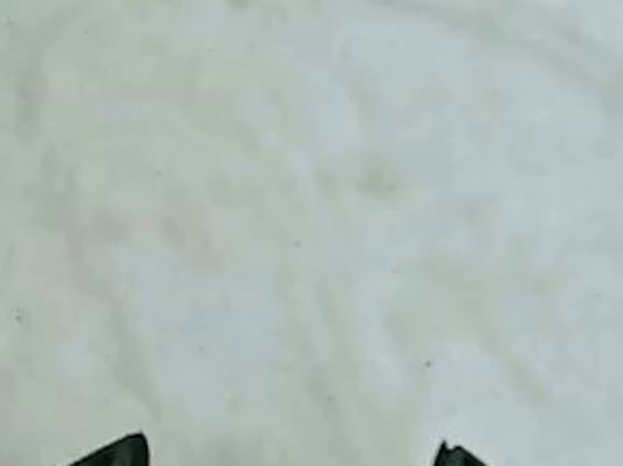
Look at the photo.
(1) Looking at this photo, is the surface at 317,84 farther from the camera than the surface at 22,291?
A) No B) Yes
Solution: B
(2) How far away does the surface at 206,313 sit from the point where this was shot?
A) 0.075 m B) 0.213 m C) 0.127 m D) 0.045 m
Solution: B
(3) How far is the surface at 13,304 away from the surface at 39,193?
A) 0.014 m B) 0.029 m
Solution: B
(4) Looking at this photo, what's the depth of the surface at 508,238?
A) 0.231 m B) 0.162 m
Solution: A
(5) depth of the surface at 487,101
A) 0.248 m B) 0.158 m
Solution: A
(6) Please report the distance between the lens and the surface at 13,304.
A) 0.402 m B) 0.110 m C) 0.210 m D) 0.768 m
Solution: C
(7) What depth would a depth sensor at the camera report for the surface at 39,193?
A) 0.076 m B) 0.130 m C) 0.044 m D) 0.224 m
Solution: D
